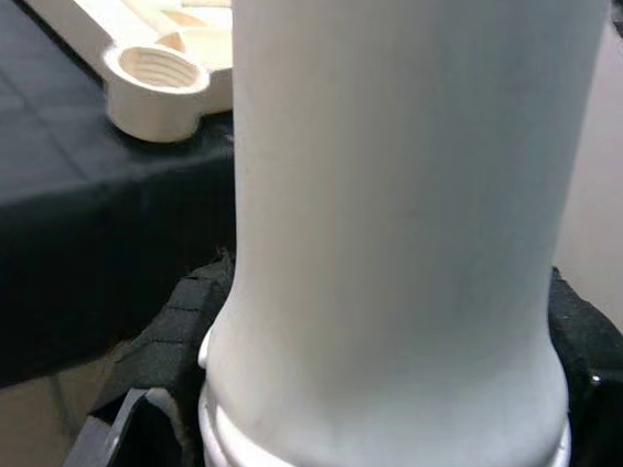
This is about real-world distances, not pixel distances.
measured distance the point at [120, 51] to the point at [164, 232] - 11.0 cm
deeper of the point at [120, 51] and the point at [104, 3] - the point at [104, 3]
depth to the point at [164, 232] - 26.3 cm
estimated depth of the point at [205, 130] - 29.7 cm
